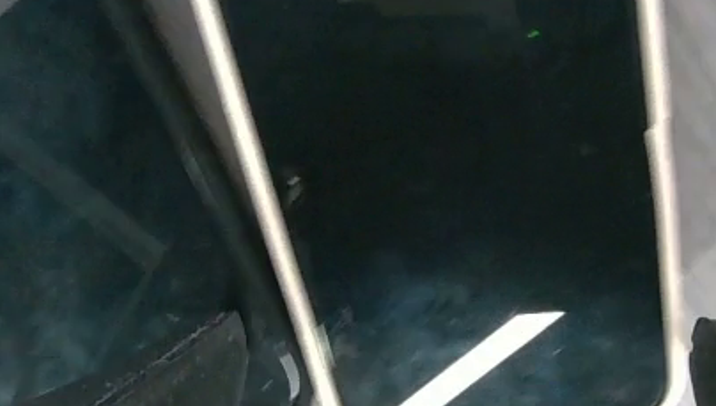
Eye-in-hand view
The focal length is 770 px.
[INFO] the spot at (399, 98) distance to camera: 0.14 metres.
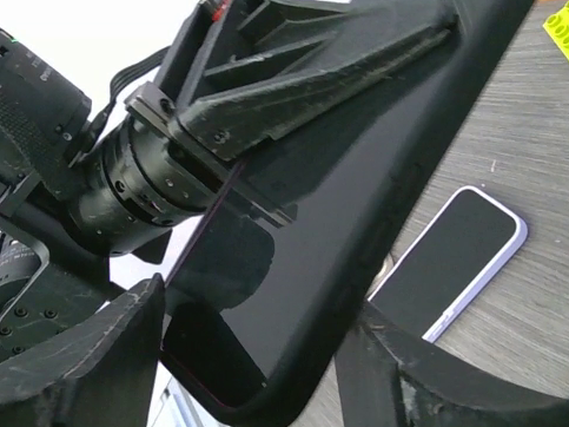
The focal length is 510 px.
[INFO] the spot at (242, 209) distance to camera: 0.15 metres.
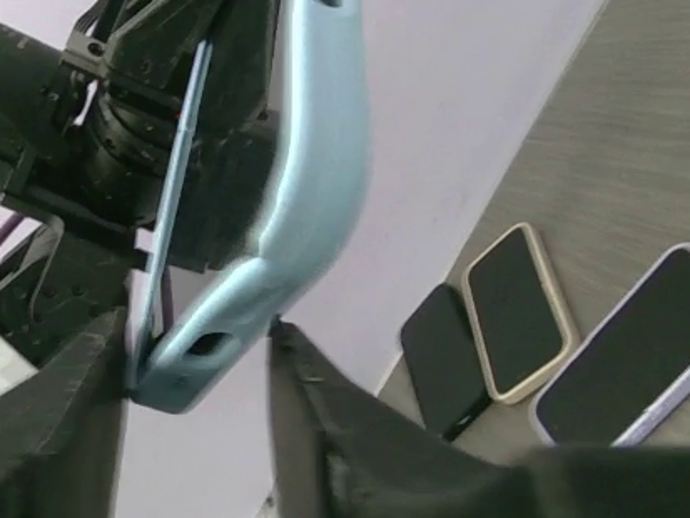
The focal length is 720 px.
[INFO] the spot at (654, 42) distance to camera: 0.62 metres.
